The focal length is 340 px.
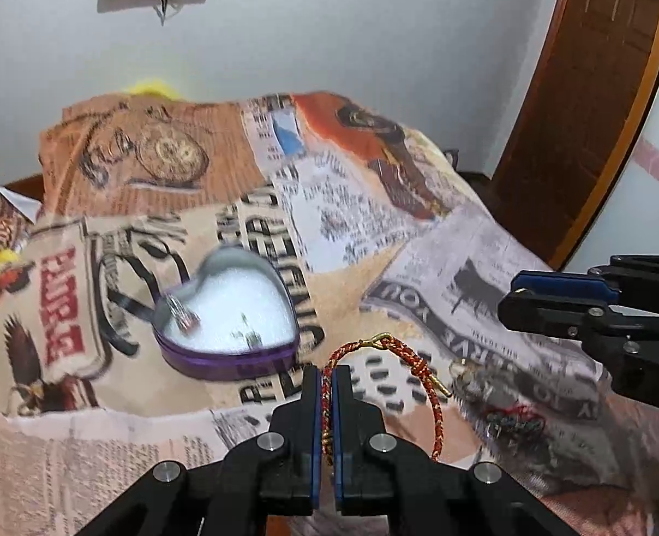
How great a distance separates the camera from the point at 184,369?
20.0 cm

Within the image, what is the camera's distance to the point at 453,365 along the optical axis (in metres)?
0.207

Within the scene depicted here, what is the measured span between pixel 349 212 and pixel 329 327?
16.2 centimetres

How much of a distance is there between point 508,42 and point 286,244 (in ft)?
6.799

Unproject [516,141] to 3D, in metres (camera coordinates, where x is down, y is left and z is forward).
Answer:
(-0.841, -1.204, 1.815)

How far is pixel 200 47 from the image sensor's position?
1015 millimetres

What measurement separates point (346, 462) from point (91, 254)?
281 millimetres

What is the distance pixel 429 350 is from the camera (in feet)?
0.688

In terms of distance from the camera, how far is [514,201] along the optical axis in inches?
75.56

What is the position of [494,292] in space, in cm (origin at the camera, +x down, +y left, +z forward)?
(2.2, -16.3, 30.3)

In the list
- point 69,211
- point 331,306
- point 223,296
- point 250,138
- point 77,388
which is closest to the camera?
point 77,388

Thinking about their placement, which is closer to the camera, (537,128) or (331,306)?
(331,306)

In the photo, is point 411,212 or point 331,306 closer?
point 331,306

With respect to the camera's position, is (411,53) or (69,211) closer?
(69,211)

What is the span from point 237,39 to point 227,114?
2.276ft

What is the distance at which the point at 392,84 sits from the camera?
1.460m

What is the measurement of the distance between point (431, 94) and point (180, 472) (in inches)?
74.61

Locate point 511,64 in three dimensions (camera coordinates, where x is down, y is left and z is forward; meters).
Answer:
(-1.285, -1.118, 1.573)

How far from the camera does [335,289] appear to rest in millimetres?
283

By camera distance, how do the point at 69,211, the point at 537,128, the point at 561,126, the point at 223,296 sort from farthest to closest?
the point at 537,128 → the point at 561,126 → the point at 69,211 → the point at 223,296

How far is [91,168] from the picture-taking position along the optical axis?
14.93 inches

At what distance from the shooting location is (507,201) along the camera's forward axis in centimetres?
198.3

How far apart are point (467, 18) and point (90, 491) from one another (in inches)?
80.27
